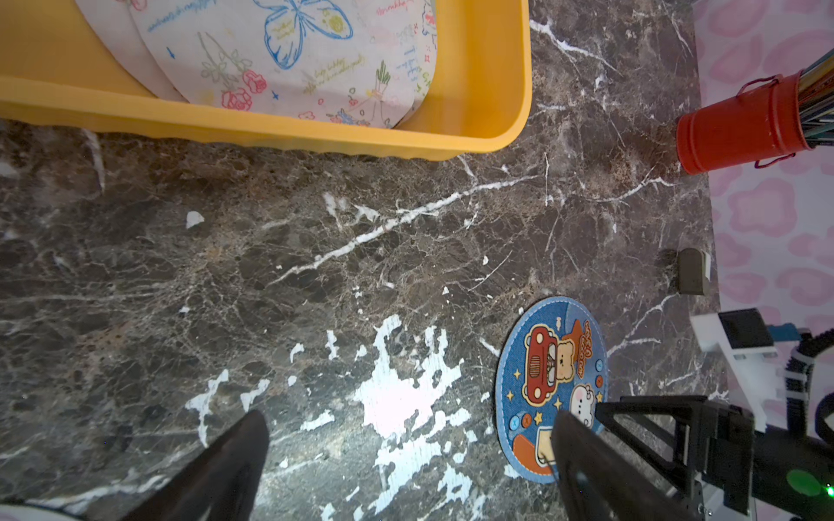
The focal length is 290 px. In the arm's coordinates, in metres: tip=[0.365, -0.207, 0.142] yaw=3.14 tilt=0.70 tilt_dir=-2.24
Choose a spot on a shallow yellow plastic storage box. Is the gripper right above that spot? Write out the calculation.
Shallow yellow plastic storage box: pixel (76, 73)
Going straight down, the gripper lands at: (325, 344)
Offset right in the image ≈ -0.133 m
Offset up in the image ≈ 0.148 m
Image right, in the arm's axes = (cos(yaw), sin(yaw)) = (cos(3.14), sin(3.14)) = (-1.000, 0.002)
Image up, in the arm's axes = (-sin(yaw), cos(yaw)) = (-0.002, -1.000)
Move = offset right × image right + offset up × image up = -0.133 × (-1.000, 0.002) + 0.148 × (-0.002, -1.000) = (0.133, -0.148) m
Target = tip + move = (0.365, -0.207) + (0.133, -0.148) = (0.498, -0.355) m
Length of the move = √(0.133² + (-0.148)²) = 0.199 m
Lined up (within 0.02 m)? 0.199 ≥ 0.02, so no
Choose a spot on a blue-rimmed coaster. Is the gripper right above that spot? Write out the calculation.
Blue-rimmed coaster: pixel (554, 359)
Going straight down, the gripper lands at: (325, 344)
Offset right in the image ≈ 0.243 m
Offset up in the image ≈ -0.040 m
Image right, in the arm's axes = (cos(yaw), sin(yaw)) = (cos(3.14), sin(3.14)) = (-1.000, 0.002)
Image up, in the arm's axes = (-sin(yaw), cos(yaw)) = (-0.002, -1.000)
Move = offset right × image right + offset up × image up = 0.243 × (-1.000, 0.002) + (-0.040) × (-0.002, -1.000) = (-0.243, 0.040) m
Target = tip + move = (0.365, -0.207) + (-0.243, 0.040) = (0.122, -0.167) m
Length of the move = √((-0.243)² + 0.040²) = 0.246 m
Lined up (within 0.02 m)? 0.246 ≥ 0.02, so no
